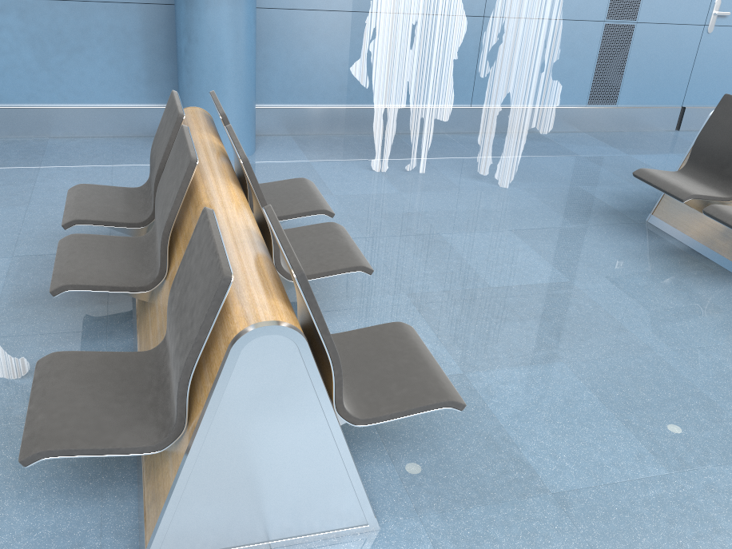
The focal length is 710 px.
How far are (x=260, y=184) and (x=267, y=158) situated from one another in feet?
5.73

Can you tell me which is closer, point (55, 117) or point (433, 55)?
point (433, 55)

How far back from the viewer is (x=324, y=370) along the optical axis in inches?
84.1

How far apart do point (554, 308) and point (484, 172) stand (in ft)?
6.42

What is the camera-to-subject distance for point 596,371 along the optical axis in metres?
3.18

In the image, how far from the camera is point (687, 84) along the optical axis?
725 centimetres

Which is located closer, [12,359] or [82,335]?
[12,359]

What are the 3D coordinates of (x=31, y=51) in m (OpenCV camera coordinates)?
(-2.55, -1.70, 5.37)

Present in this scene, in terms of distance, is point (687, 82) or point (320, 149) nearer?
point (320, 149)

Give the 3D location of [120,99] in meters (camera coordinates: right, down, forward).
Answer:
(-1.99, -1.41, 5.71)

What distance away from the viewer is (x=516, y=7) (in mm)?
4863

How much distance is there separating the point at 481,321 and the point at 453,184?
205cm

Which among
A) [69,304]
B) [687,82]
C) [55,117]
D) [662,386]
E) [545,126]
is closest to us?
[662,386]

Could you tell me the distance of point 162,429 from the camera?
1987 mm

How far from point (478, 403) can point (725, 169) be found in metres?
2.63

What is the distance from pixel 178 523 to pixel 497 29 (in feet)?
13.4

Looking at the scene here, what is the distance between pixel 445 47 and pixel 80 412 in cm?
398

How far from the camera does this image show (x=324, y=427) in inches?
78.3

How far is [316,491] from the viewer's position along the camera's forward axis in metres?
2.09

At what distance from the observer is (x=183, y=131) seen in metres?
2.92

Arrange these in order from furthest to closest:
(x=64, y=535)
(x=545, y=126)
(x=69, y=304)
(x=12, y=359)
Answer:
(x=545, y=126) → (x=69, y=304) → (x=12, y=359) → (x=64, y=535)

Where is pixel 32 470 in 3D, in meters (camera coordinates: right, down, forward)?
(-1.12, 0.66, 2.35)

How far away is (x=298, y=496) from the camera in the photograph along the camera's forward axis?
6.83 feet
